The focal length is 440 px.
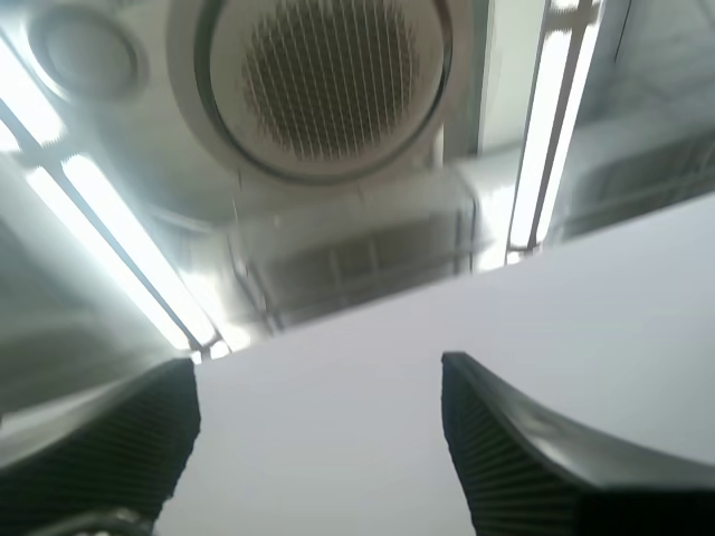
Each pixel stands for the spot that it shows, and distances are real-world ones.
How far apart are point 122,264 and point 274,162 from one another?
0.82 meters

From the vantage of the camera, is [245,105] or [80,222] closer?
[245,105]

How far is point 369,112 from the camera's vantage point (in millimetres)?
1479

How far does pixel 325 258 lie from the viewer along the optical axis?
2327mm

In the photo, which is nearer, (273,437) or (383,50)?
(273,437)

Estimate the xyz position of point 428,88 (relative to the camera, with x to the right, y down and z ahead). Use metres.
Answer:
(0.214, -0.607, 1.475)

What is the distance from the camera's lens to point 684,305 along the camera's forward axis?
619 mm

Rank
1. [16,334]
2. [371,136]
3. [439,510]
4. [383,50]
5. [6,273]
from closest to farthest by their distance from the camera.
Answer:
1. [439,510]
2. [383,50]
3. [371,136]
4. [6,273]
5. [16,334]

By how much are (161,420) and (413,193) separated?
2.22 m

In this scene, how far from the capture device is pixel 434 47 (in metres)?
1.38

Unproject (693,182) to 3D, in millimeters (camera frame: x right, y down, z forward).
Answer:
(1834, -472, 2405)

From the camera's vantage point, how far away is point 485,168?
88.84 inches

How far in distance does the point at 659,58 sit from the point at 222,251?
2478 millimetres

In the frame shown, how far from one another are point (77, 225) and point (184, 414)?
184.9 cm

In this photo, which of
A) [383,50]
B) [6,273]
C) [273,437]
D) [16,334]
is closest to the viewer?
[273,437]

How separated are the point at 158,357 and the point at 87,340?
37.3 centimetres

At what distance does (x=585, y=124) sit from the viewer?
2346mm

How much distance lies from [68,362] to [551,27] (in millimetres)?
2785

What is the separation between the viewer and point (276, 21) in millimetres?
1210

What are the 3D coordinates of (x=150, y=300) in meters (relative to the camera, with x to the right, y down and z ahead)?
(-0.998, 0.158, 2.007)

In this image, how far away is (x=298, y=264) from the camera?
2325 mm

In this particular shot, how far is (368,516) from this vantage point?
51.8 cm
